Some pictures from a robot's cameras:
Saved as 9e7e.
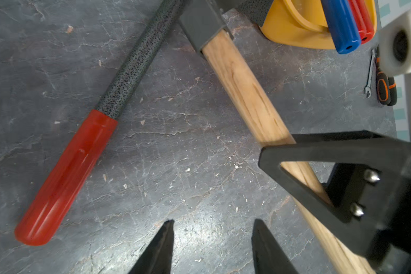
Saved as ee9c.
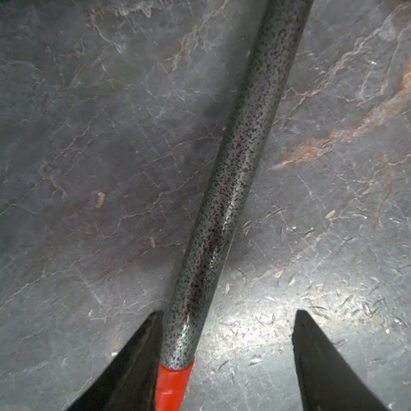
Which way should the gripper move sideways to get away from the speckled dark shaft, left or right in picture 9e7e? right
